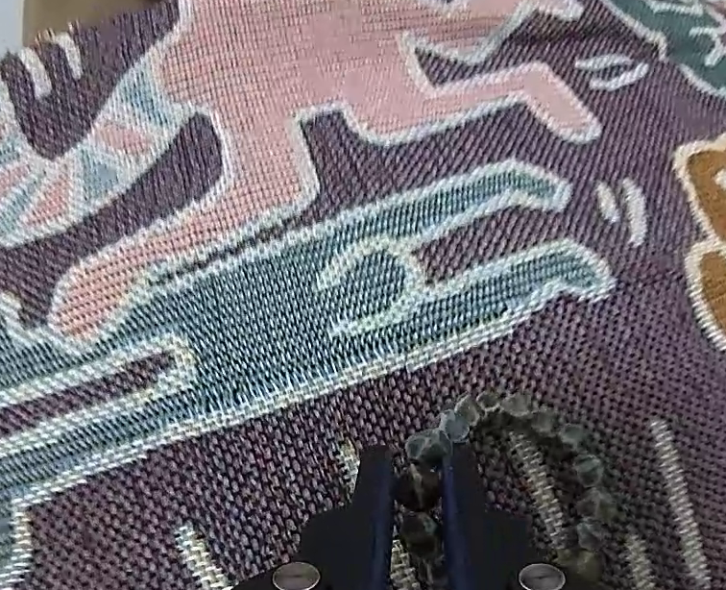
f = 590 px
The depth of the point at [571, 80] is 26.0 cm.
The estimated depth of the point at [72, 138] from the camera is 22.0 cm.
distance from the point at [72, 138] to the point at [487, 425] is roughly 19.5 cm
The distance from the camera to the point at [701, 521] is 14.3 cm.
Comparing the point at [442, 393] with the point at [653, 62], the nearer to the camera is the point at [442, 393].
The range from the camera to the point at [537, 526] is 14.4 cm.
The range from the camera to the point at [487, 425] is 16.0 cm.
